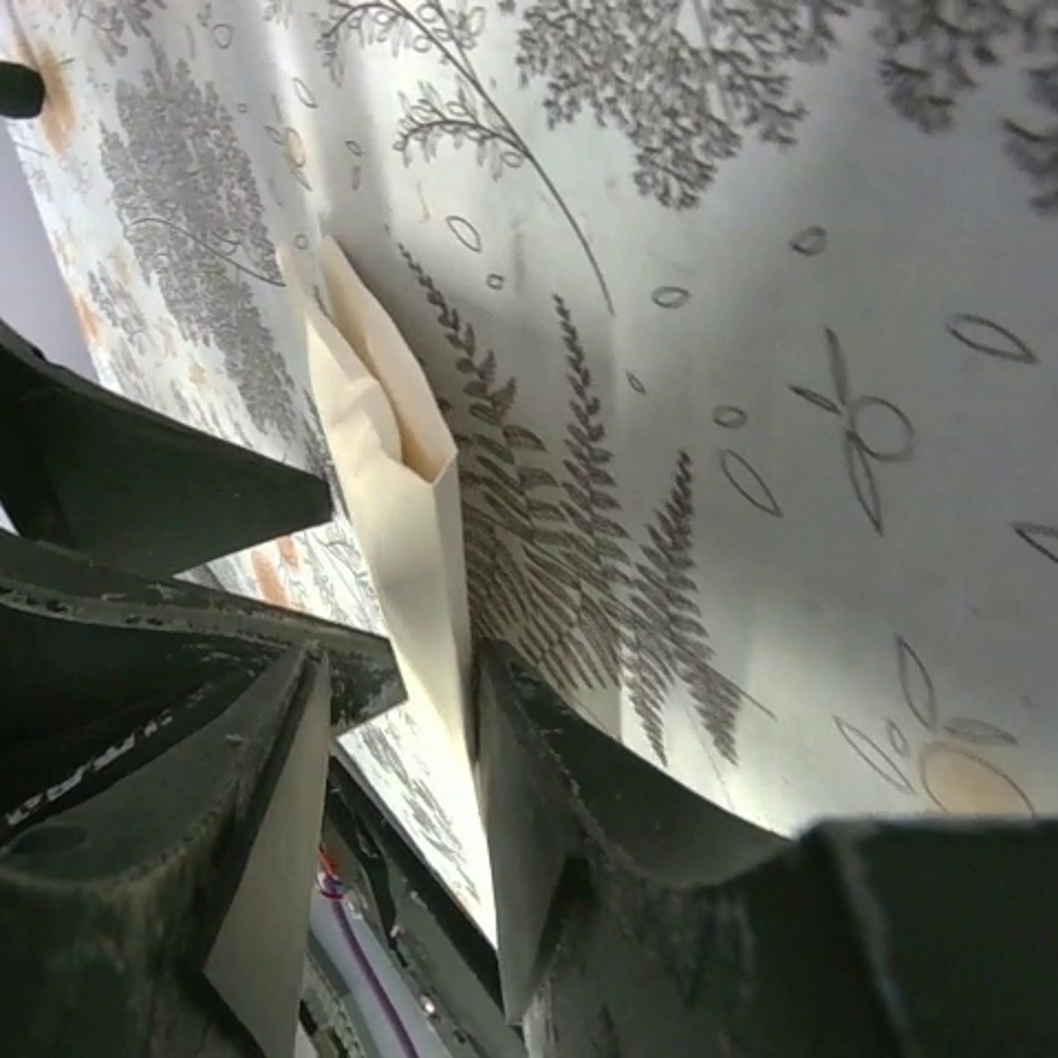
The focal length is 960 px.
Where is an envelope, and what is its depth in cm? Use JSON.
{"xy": [380, 417], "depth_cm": 17.0}
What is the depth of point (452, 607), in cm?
16.8
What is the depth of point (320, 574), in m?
0.30
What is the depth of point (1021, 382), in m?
0.08
